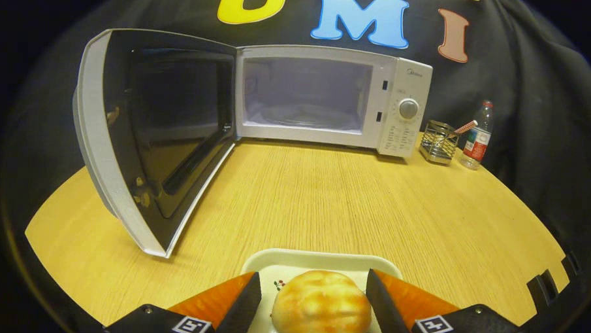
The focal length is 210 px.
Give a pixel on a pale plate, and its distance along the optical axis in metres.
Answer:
(284, 268), 0.186 metres

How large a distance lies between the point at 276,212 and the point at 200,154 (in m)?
0.144

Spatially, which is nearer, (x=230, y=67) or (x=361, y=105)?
(x=230, y=67)

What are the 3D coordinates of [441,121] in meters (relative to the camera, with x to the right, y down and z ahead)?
(0.531, -0.213, 0.648)

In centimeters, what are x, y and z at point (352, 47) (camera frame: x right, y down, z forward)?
(18.0, -47.8, 60.9)

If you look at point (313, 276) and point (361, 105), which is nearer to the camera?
point (313, 276)

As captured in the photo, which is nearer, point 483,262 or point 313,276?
point 313,276

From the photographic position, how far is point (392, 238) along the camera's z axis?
225 mm

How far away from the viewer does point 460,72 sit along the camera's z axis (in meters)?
0.543

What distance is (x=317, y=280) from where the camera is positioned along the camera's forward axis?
0.125m

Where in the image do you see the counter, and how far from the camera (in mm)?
(349,203), 290 mm

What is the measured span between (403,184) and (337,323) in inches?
12.23

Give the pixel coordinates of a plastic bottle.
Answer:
(477,137)

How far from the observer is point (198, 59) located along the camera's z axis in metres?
0.216

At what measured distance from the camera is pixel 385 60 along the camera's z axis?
32.7cm

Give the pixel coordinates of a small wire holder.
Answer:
(437, 142)

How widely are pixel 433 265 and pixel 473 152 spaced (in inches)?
16.80

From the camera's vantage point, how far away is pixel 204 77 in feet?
0.855

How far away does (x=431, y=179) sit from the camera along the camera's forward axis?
1.204 ft

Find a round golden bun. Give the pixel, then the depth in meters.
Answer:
(320, 309), 0.102 meters

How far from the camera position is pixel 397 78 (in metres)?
0.329

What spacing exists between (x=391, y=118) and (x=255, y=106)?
0.281 metres
